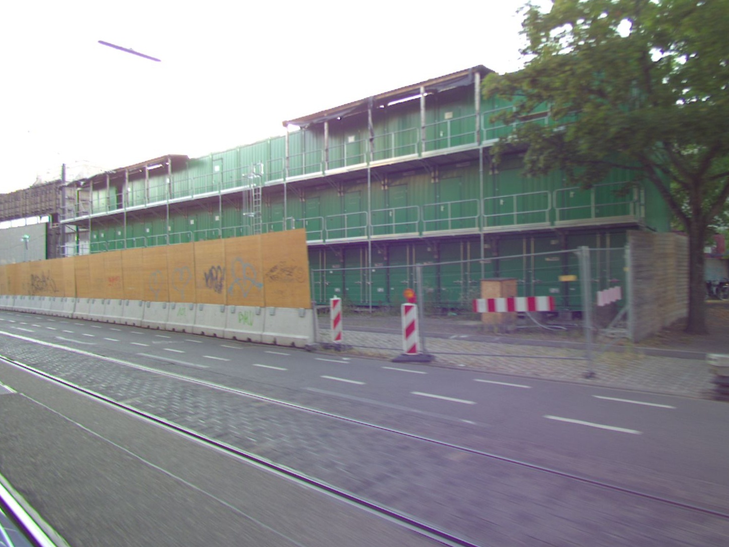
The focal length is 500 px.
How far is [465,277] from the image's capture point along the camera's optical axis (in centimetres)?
1838

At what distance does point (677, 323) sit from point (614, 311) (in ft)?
6.16

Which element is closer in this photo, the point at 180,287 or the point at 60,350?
the point at 60,350

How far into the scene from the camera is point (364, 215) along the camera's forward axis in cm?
2147

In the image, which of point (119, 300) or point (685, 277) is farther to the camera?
point (119, 300)

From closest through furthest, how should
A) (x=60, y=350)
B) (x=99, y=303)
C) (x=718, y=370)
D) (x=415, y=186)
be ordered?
(x=718, y=370) → (x=60, y=350) → (x=415, y=186) → (x=99, y=303)

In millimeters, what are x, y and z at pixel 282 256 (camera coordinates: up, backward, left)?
(432, -13394, 2161)

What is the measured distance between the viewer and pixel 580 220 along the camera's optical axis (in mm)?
14633

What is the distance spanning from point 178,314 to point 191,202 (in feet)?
38.3

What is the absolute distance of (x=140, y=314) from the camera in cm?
1988

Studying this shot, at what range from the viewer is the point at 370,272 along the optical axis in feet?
69.7

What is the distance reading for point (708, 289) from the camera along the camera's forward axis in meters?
11.5

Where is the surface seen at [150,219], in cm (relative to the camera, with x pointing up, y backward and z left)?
(336, -3271, 1361)

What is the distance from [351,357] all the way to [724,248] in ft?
84.3

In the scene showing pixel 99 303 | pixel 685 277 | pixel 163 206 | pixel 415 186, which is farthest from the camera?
pixel 163 206

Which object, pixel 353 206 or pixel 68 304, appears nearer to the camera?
pixel 353 206

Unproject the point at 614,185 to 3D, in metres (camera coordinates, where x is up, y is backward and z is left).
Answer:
(2.67, -15.07, -7.79)

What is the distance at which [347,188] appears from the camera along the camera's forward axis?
22085 mm

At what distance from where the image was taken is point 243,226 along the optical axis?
26621 mm

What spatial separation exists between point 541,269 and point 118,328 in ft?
55.7

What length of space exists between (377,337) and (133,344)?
670cm

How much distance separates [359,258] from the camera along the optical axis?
71.0ft

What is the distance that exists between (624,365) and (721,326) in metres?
6.04
